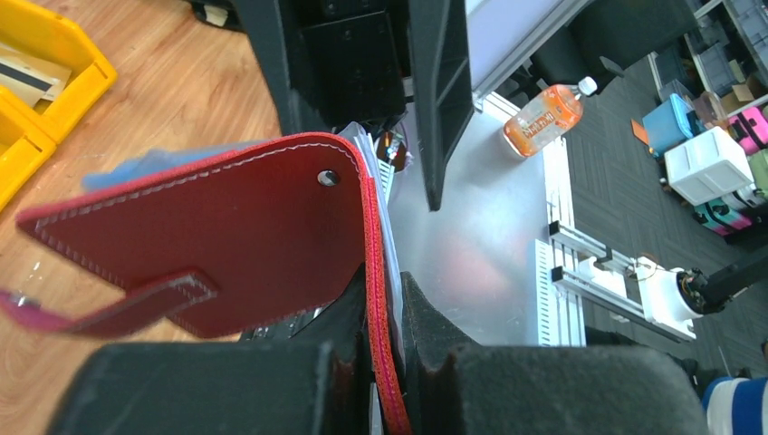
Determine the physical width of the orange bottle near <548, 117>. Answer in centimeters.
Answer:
roughly 9.3 cm
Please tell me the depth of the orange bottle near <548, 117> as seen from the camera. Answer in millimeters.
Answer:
roughly 791 mm
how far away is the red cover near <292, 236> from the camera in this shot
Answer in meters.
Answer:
roughly 0.146 m
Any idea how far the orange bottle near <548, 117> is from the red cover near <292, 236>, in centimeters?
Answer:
roughly 76.9 cm
